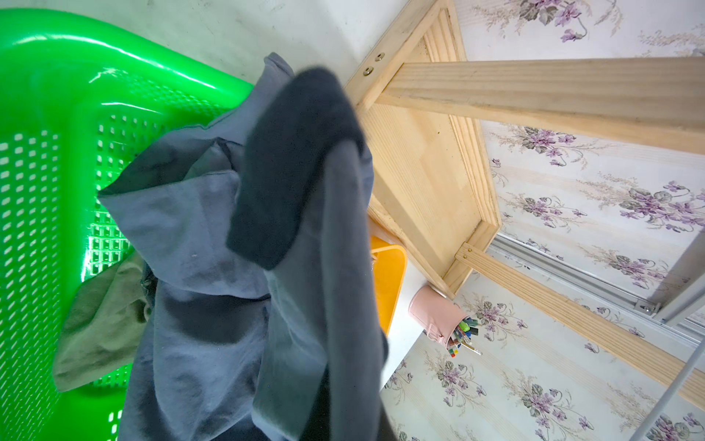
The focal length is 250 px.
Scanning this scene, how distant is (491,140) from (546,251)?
41.0cm

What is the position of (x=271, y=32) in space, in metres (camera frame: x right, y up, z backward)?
(-0.076, 0.171, -0.243)

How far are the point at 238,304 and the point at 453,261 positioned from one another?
59.9cm

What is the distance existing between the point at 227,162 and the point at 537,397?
859 mm

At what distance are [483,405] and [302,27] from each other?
88.6 cm

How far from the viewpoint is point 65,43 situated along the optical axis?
0.12 m

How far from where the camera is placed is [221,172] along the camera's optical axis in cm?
19.9

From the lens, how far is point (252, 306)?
22.4cm

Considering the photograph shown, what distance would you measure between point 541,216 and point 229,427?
0.74m

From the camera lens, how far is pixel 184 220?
18.9 centimetres

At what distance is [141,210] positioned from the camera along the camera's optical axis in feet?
0.59

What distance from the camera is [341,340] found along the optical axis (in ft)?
0.24

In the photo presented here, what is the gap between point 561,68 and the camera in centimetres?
17.3

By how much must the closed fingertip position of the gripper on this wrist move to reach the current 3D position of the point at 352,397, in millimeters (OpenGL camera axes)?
(1, 4, 26)

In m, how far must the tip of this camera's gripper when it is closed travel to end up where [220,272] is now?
0.15

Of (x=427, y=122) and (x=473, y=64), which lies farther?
(x=427, y=122)

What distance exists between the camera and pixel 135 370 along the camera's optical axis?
19.3 centimetres

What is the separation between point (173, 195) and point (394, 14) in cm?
32.1

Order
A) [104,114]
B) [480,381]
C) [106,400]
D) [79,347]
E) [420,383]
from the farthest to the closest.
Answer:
1. [420,383]
2. [480,381]
3. [106,400]
4. [79,347]
5. [104,114]

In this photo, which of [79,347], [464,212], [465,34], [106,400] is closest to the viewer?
[79,347]

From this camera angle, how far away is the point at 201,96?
15.9 cm

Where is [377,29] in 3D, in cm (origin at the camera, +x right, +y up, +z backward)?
(3.6, 21.9, -30.7)

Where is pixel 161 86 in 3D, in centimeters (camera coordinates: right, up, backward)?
(-11.7, 7.7, -15.5)

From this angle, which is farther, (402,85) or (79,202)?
(402,85)

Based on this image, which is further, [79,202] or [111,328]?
[111,328]

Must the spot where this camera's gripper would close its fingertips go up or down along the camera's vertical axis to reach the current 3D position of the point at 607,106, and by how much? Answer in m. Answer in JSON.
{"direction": "up", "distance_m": 0.112}

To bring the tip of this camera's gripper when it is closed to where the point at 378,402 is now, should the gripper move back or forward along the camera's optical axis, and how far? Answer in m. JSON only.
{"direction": "back", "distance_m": 0.030}
